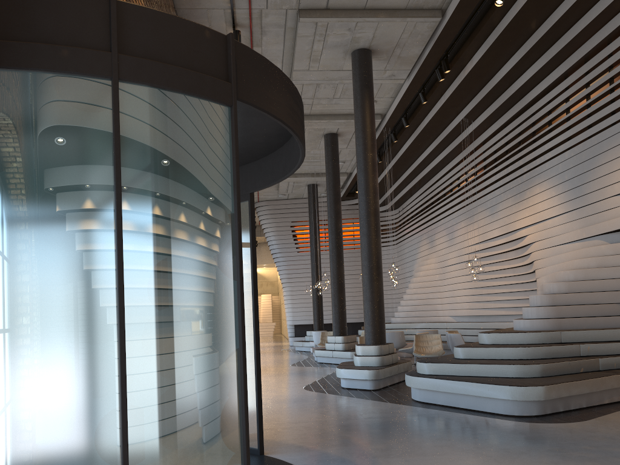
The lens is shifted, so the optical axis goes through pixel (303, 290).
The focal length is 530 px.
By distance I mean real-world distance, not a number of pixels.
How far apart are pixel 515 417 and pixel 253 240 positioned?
146 inches

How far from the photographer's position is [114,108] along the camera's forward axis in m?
2.41

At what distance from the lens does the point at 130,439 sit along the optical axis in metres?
2.38

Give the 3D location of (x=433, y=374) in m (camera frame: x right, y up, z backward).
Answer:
(1.79, -1.16, -7.36)

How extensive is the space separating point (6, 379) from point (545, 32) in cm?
920

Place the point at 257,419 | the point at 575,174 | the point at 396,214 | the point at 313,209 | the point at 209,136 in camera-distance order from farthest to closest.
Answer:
the point at 396,214 → the point at 313,209 → the point at 575,174 → the point at 257,419 → the point at 209,136

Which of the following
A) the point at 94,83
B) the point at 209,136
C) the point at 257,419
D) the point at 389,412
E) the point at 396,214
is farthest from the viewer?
the point at 396,214

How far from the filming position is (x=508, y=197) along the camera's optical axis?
11.5 m

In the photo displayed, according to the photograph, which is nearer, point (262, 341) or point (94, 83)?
point (94, 83)

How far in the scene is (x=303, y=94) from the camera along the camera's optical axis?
464 inches

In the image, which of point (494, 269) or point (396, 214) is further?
point (396, 214)

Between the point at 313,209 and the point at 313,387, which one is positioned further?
the point at 313,209

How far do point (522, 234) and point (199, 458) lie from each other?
999 centimetres

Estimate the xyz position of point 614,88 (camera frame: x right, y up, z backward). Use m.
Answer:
(4.72, 3.06, -8.09)

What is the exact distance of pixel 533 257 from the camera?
1063 centimetres

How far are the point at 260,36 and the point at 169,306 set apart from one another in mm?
8100

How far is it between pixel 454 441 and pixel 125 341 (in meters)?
3.76

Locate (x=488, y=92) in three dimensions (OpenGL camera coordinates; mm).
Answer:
(3713, 3971, -10742)

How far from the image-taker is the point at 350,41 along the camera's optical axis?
930cm

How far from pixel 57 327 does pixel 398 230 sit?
20.0 meters

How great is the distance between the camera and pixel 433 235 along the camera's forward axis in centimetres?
1653

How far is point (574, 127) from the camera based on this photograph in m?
8.97

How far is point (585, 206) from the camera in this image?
8857 millimetres
